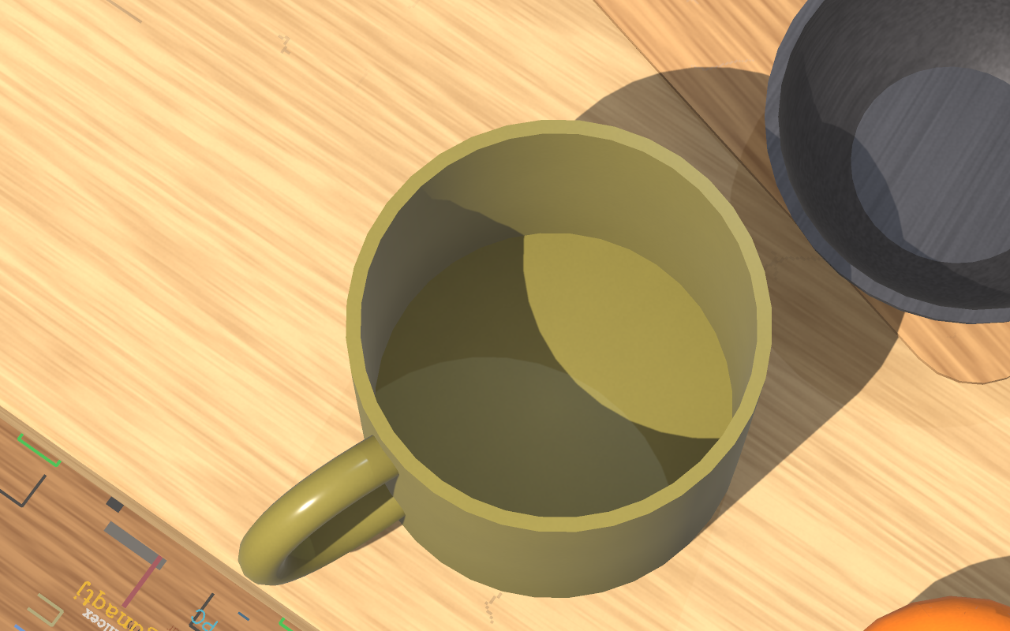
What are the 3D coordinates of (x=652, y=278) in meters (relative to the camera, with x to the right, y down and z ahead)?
(0.034, -0.009, 0.735)

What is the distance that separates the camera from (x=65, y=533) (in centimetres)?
164.9

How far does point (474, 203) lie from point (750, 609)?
11.0 centimetres

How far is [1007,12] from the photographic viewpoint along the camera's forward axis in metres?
0.74

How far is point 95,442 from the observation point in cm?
72.9

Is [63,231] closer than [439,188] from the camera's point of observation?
No

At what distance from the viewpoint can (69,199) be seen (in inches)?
29.28

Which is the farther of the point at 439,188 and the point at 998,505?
the point at 998,505

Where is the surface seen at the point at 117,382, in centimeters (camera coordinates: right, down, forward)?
(-8.8, 1.5, 73.3)

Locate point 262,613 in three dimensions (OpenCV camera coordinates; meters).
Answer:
(-0.123, 0.151, 1.639)

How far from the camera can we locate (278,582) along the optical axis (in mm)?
685

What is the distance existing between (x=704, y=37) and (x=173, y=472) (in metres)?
0.16

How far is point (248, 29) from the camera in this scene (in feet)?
2.47

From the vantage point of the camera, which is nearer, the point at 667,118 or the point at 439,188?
the point at 439,188

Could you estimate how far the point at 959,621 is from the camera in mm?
668

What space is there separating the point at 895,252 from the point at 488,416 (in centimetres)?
10.0

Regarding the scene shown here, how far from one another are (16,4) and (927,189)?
0.709 feet

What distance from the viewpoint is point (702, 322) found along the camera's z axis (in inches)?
28.82

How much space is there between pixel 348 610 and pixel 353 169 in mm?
103

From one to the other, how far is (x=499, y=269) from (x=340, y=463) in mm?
93

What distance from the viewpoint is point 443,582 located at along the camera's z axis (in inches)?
28.39
